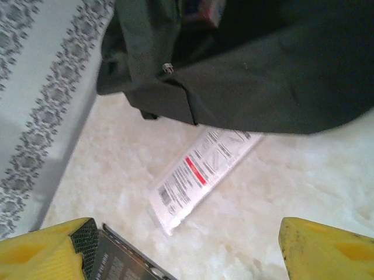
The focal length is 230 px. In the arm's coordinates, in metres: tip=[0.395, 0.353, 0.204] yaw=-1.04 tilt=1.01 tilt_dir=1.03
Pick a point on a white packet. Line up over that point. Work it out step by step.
White packet: pixel (199, 175)
Spot straight below the gripper: (300, 231)
Gap right in the picture ≈ -0.121 m
Gap up in the picture ≈ 0.077 m
Picture right, in the arm's axes = (cos(yaw), sin(yaw)) = (cos(-1.04), sin(-1.04)) = (0.506, -0.862)
Picture up, in the arm's axes = (-sin(yaw), cos(yaw)) = (0.862, 0.506)
Move = gap right × picture right + gap up × picture up = -0.121 × (0.506, -0.862) + 0.077 × (0.862, 0.506) = (0.005, 0.143) m
Target = tip + move = (0.395, 0.353) + (0.005, 0.143) = (0.400, 0.496) m
Distance to move = √(0.005² + 0.143²) = 0.143 m
Lined up before the move (within 0.02 m)? 0.143 ≥ 0.02, so no
